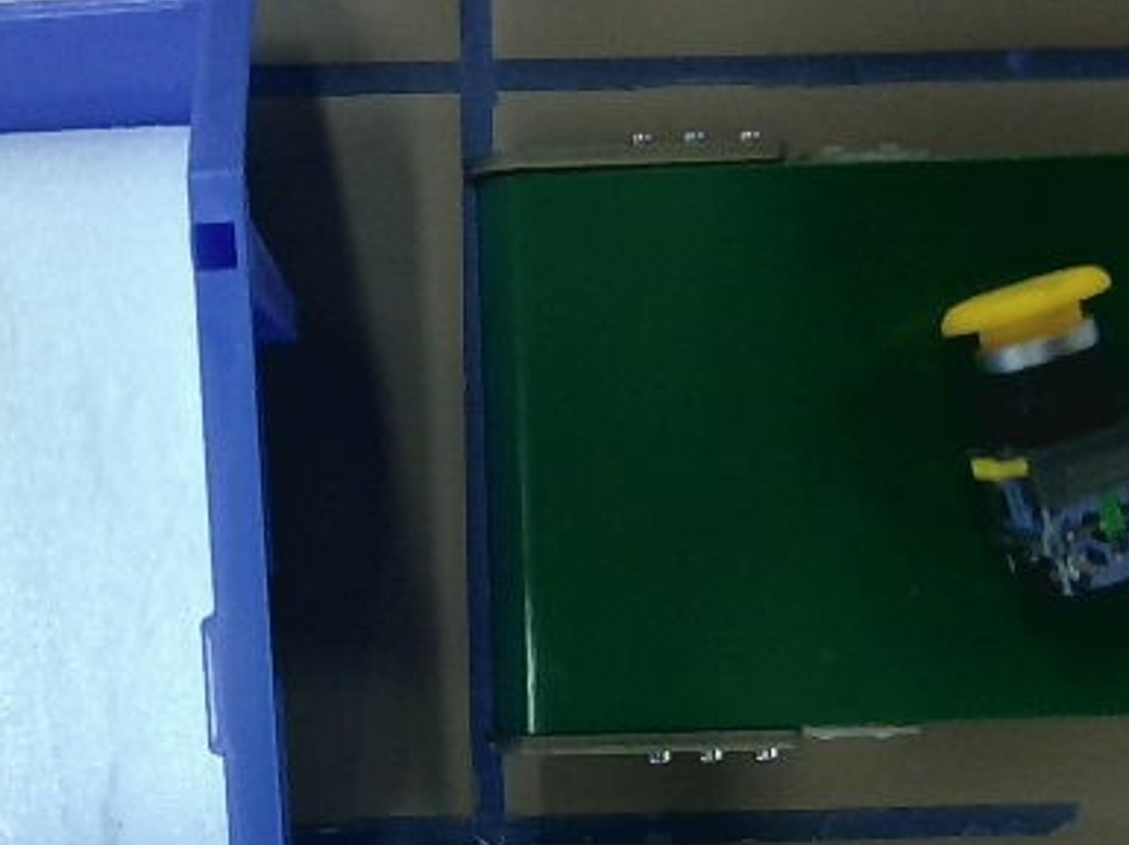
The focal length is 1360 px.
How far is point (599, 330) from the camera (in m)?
0.352
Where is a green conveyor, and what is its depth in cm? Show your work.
Location: (737, 517)
Edges: (902, 163), (920, 721)
Size in the image = √((920 - 902)² + (721 - 163)²) = 558 px
True size ≈ 14.3 cm
Distance from the camera = focal length · true size / size in the image = 1360 · 14.3 / 558 = 34.9 cm
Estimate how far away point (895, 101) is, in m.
0.418
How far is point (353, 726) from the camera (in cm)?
42.6
